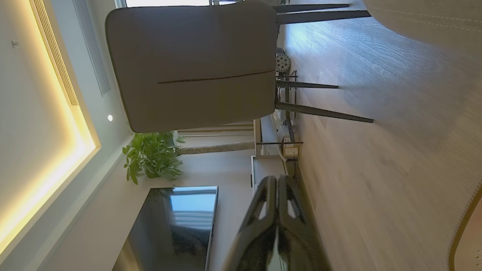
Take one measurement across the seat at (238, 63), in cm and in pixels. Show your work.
Real size ≈ 39.0 cm
Endpoints: (236, 2), (241, 120)
Size in pixels = √((241 - 236)² + (120 - 2)²) = 118 px
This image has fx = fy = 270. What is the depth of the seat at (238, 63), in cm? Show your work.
Distance from the camera = focal length · real size / size in pixels = 270 · 39.0 / 118 = 89.2 cm
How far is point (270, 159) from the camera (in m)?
2.783
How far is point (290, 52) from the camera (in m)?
3.378
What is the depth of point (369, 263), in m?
1.147
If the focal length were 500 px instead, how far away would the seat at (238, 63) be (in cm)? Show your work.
Distance from the camera = focal length · real size / size in pixels = 500 · 39.0 / 118 = 165.3 cm
